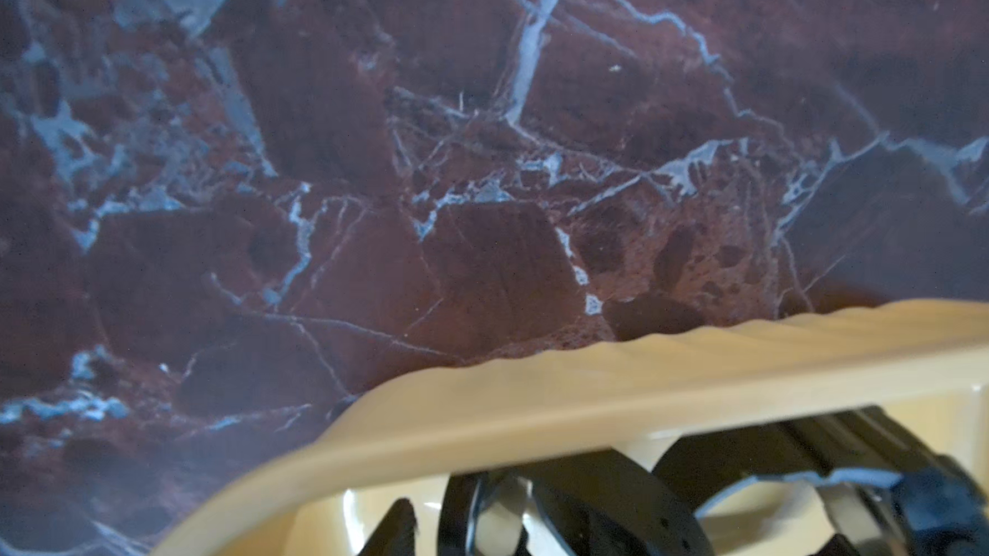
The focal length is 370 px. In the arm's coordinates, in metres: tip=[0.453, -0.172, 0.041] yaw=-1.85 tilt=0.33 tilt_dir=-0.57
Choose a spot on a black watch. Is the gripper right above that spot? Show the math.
Black watch: at (472, 543)
Going straight down, the gripper lands at: (507, 521)
Gap right in the picture: about -0.009 m
Gap up in the picture: about 0.003 m
Picture right, in the arm's axes = (cos(yaw), sin(yaw)) = (cos(-1.85), sin(-1.85)) = (-0.276, -0.961)
Picture up, in the arm's axes = (-sin(yaw), cos(yaw)) = (0.961, -0.276)
Move = gap right * picture right + gap up * picture up = -0.009 * (-0.276, -0.961) + 0.003 * (0.961, -0.276) = (0.005, 0.008) m
New position = tip + move = (0.453, -0.172) + (0.005, 0.008) = (0.458, -0.164) m
Distance to move = sqrt(0.005^2 + 0.008^2) = 0.009 m
Lined up (within 0.02 m)? 0.009 < 0.02, so yes
